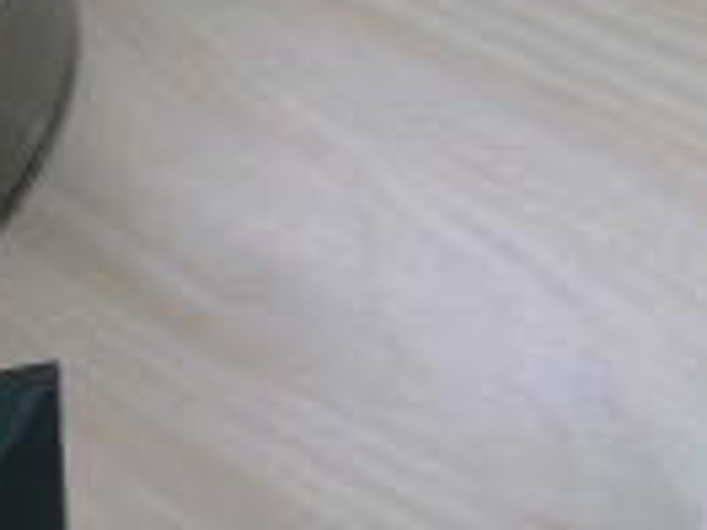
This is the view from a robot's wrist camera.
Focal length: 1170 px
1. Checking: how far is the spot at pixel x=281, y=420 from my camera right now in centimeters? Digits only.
16.2
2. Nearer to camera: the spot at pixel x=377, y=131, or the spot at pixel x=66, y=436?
spot at pixel x=66, y=436
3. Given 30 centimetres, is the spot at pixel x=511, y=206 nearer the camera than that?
yep
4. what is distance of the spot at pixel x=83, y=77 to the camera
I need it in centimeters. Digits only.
20.3
